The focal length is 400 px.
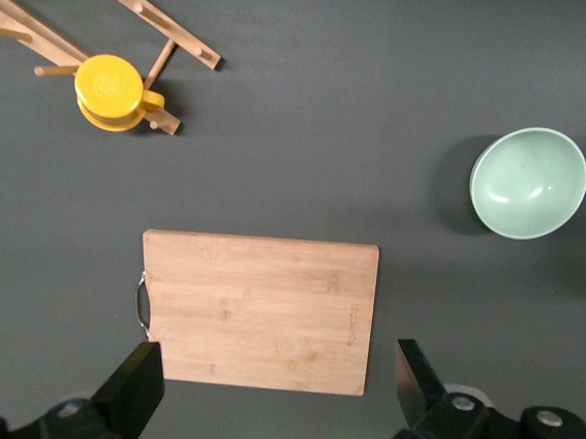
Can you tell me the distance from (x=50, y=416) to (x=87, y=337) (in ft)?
1.982

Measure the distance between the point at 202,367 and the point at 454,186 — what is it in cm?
45.4

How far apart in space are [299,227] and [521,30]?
371 millimetres

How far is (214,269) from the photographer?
571mm

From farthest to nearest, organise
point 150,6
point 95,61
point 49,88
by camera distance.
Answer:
point 49,88 > point 150,6 > point 95,61

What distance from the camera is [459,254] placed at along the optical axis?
21.65 inches

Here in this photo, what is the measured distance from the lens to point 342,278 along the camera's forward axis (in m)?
0.557

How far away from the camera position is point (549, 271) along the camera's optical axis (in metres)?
0.545

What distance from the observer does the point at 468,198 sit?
0.529 m

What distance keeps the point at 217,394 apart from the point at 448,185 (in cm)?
47.4

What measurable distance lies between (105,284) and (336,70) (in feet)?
1.486

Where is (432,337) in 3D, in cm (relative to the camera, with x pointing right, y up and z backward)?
(20.6, -17.4, -58.6)

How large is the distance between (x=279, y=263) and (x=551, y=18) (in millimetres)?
457

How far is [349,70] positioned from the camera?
49.9cm

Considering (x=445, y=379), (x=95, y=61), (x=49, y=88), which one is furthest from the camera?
(x=445, y=379)

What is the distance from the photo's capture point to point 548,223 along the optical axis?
48.1cm

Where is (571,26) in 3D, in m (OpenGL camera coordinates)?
(0.334, 0.232, -0.464)

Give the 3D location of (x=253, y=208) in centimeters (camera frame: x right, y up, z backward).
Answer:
(-5.4, 1.6, -55.7)

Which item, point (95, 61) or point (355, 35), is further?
point (355, 35)

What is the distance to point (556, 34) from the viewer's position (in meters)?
0.467

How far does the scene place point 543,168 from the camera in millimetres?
494

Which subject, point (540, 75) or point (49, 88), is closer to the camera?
point (540, 75)

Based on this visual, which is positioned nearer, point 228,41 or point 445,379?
point 228,41
